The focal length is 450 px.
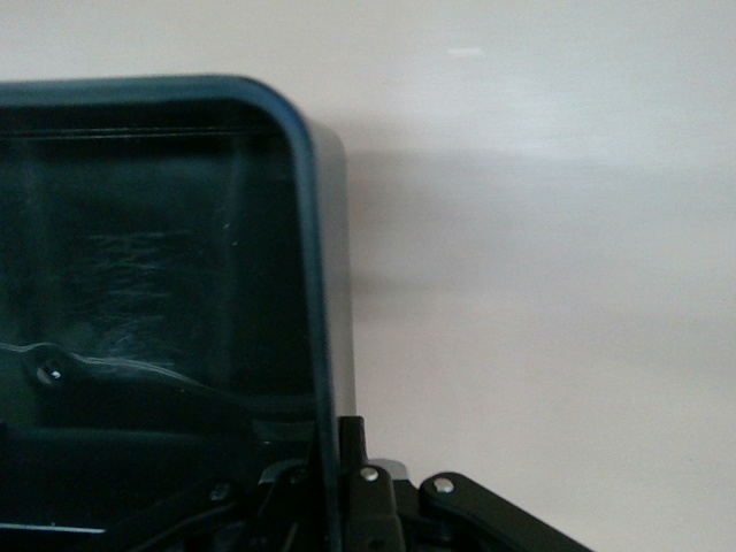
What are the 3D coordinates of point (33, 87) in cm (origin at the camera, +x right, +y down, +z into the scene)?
(-8.3, -4.7, 10.9)

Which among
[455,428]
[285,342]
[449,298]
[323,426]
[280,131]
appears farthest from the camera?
[455,428]

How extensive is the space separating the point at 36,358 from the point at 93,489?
0.081 metres

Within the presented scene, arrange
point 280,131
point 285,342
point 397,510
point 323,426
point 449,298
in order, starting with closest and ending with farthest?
point 397,510 → point 323,426 → point 280,131 → point 285,342 → point 449,298

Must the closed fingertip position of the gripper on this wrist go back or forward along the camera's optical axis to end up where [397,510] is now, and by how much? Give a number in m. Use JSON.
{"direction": "back", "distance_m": 0.060}

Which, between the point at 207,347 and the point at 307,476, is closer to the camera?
the point at 307,476

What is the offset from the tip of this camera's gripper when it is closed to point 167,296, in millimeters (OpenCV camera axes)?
(-95, -50, 67)

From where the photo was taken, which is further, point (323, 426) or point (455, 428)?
point (455, 428)

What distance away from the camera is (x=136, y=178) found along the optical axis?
215 millimetres

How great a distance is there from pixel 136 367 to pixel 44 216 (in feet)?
0.295

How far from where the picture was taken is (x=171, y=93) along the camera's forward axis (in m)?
0.107

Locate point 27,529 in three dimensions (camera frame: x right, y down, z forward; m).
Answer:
(-0.197, 0.144, 0.254)

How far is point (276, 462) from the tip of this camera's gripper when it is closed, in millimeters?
101

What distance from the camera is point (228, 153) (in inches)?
8.22

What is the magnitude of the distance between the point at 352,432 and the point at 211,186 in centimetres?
13.7

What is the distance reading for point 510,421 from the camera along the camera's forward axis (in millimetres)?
308

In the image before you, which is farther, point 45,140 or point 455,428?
point 455,428

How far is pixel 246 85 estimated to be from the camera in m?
0.101

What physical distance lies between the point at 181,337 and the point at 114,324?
37 millimetres

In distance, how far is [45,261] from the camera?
0.230 metres

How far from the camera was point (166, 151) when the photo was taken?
0.210m

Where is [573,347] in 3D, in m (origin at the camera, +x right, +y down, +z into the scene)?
(0.132, 0.046, 0.290)

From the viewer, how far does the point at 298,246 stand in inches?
8.65

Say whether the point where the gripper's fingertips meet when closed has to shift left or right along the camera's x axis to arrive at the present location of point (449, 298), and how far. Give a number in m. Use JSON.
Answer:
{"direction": "right", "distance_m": 0.061}

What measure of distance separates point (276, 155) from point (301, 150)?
111 mm

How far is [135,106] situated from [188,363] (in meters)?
0.161

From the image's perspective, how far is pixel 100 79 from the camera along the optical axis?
0.106 metres
